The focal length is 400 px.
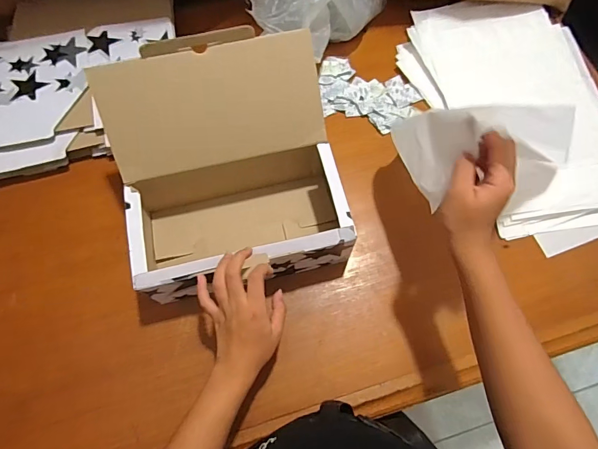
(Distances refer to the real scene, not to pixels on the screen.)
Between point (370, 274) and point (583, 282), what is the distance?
0.32 m

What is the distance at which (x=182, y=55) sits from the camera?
49.5 cm

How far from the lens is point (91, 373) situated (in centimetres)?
55.5

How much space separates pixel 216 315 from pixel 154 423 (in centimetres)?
19.0

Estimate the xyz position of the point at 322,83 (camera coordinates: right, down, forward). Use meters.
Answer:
(0.042, -0.247, 0.708)

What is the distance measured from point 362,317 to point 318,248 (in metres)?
0.14

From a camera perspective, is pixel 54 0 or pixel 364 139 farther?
pixel 54 0

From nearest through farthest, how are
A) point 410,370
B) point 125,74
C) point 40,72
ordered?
point 125,74, point 410,370, point 40,72

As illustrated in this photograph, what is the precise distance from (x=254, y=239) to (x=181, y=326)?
0.16 metres

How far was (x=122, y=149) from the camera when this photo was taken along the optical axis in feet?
1.71

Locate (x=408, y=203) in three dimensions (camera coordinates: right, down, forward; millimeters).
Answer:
(168, -32, 622)

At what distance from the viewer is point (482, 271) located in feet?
1.26

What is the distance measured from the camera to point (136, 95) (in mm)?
502

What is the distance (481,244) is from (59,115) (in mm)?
637

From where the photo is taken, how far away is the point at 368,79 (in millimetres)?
731

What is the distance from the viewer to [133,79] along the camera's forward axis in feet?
1.62

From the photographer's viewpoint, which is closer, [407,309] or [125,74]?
[125,74]

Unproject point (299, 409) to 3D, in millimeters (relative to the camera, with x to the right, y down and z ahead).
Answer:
(1, 244, 534)

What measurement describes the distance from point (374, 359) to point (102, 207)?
475 millimetres

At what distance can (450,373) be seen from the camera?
54.1 cm

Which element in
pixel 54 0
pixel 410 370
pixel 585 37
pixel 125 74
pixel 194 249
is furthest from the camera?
pixel 585 37

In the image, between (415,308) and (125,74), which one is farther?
(415,308)

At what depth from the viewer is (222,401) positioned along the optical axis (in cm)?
42.5
